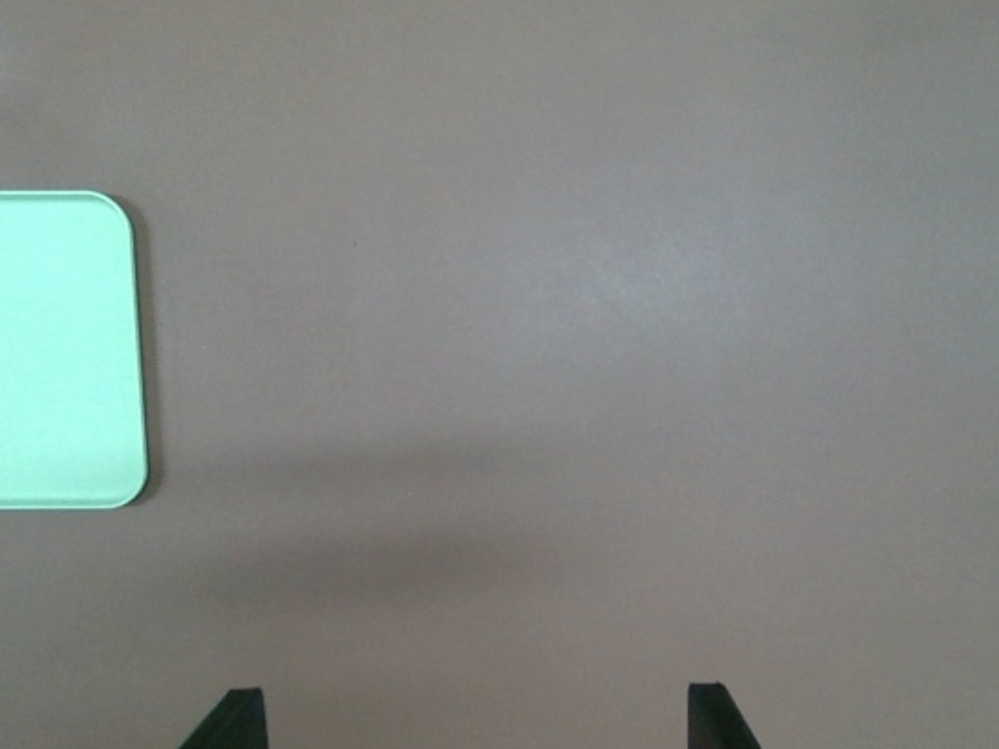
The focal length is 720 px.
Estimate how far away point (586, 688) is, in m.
0.643
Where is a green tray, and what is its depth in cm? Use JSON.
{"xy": [36, 418], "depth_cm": 61.1}
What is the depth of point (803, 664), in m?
0.640
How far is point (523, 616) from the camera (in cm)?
63.5
